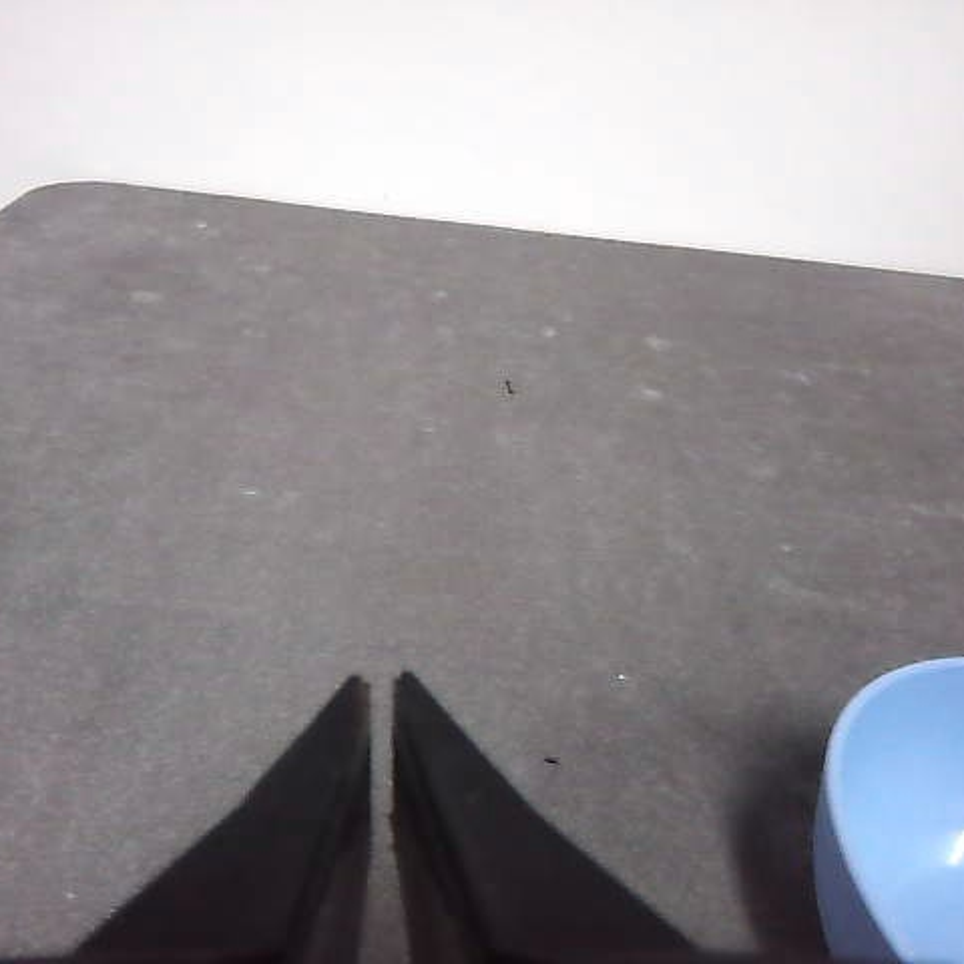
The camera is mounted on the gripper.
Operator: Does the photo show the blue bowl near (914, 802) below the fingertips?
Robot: Yes.
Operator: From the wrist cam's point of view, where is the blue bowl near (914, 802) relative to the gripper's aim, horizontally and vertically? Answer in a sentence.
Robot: The end effector points straight at the blue bowl after shifting 140mm right and 94mm down.
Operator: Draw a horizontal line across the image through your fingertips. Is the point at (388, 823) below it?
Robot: Yes.
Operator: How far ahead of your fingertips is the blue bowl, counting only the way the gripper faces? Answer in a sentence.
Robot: Along where the gripper points, the separation between its tips and the blue bowl is 93mm.
